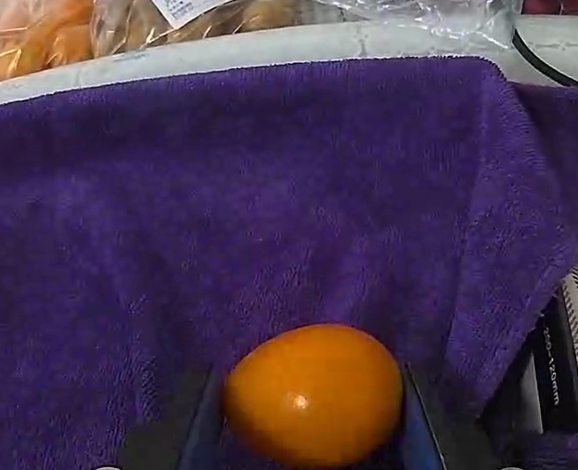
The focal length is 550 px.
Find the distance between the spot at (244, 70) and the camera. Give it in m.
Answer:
0.187 meters
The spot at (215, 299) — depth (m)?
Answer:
0.159 meters
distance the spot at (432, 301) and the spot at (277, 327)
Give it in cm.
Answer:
4.3 centimeters
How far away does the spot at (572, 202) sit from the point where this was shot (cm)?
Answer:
15.6 centimeters
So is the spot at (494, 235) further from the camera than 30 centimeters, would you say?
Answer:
Nope
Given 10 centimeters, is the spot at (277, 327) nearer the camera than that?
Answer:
Nope
